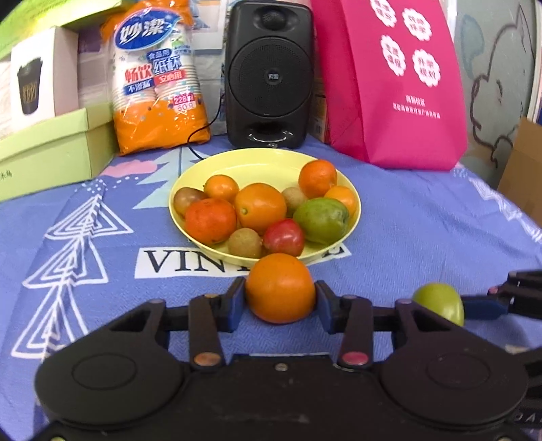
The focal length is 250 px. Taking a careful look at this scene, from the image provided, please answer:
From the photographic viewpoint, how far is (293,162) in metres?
0.303

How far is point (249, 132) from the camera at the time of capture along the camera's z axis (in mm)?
347

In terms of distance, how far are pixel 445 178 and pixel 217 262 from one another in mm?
400

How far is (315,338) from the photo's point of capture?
140mm

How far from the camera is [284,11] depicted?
0.854 ft

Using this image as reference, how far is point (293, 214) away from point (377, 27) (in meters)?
0.340

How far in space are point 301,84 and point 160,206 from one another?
9.86 inches

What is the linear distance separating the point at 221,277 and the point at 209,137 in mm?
267

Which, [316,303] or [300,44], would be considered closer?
[316,303]

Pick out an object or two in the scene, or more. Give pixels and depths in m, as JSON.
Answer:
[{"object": "yellow bowl", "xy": [356, 217], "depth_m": 0.216}, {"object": "desk", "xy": [423, 237], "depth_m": 0.226}]

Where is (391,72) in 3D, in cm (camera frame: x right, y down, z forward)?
(17.2, -23.2, 31.1)

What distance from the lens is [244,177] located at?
28.1 centimetres

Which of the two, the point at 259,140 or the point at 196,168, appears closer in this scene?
the point at 196,168

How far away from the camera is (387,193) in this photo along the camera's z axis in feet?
0.943

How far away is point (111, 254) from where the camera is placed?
169mm

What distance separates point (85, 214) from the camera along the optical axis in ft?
0.666

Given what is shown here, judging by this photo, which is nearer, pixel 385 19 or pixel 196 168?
pixel 196 168

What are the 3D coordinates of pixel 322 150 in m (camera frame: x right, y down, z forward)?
(0.064, -0.110, 0.366)
